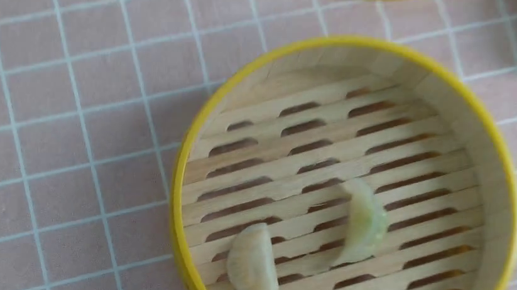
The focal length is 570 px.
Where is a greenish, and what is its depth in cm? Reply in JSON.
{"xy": [363, 222], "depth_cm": 37.6}
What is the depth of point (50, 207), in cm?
40.3
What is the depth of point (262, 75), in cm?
38.7
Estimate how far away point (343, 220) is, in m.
0.390
